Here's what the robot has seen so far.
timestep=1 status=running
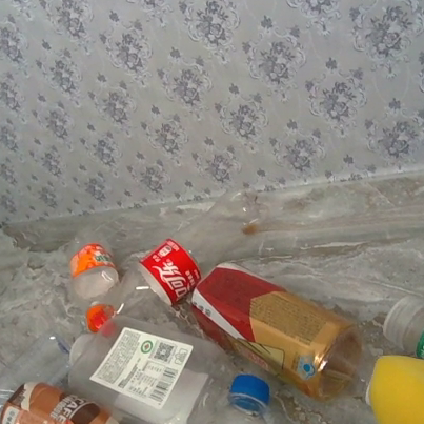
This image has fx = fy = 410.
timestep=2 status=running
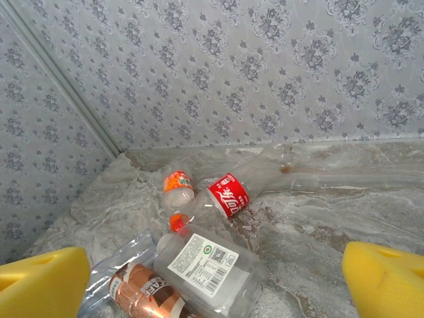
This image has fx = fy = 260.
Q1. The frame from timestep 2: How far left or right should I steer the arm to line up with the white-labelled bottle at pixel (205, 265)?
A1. 1.0 cm left.

